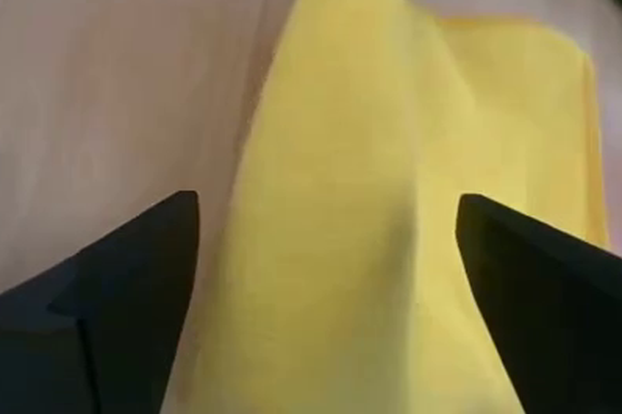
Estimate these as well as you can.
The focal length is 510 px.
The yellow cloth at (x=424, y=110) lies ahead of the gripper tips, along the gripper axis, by 8.5 cm.
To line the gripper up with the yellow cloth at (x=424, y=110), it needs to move 4.5 cm right.
